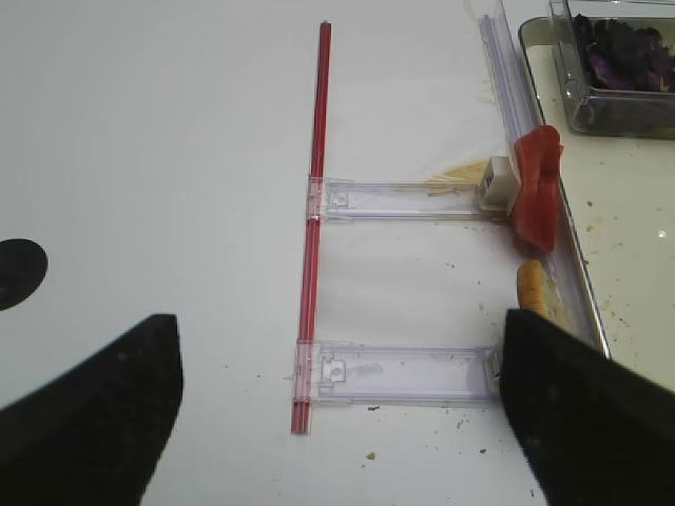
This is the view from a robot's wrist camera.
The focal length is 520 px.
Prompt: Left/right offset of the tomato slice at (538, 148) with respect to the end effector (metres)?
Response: 0.140 right

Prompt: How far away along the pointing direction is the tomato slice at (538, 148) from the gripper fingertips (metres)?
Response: 0.253

